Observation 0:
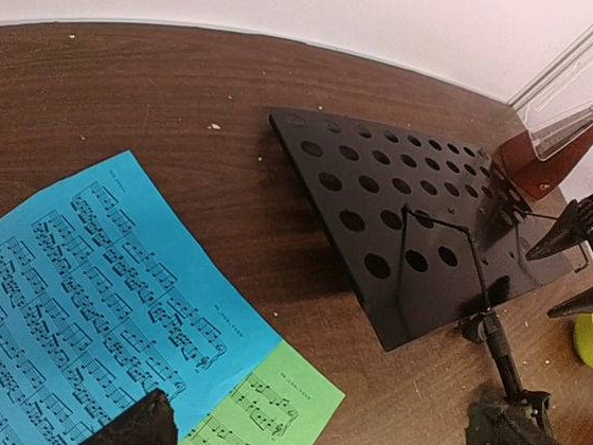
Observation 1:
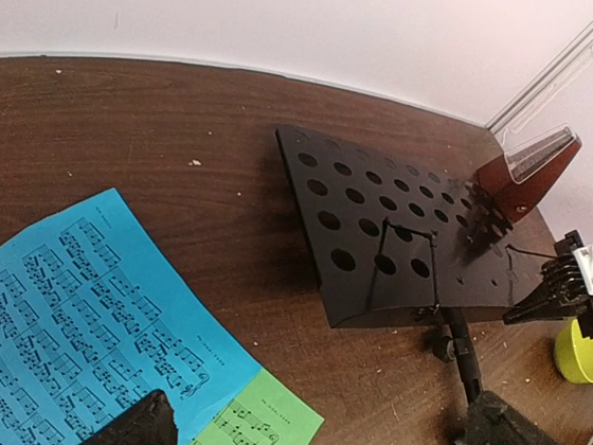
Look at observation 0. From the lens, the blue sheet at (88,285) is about 0.221 m away.
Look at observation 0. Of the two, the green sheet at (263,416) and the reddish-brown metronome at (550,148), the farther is the reddish-brown metronome.
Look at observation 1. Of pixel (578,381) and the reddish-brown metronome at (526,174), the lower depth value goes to pixel (578,381).
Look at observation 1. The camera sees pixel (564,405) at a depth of 0.394 m.
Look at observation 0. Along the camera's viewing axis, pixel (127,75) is 0.320 m out.
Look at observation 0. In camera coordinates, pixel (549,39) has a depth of 0.574 m.
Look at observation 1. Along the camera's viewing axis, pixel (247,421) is 0.239 m out.
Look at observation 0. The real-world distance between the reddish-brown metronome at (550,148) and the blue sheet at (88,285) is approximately 0.644 m.
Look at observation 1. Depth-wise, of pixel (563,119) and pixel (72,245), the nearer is pixel (72,245).
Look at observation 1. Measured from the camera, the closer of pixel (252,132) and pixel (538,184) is pixel (252,132).
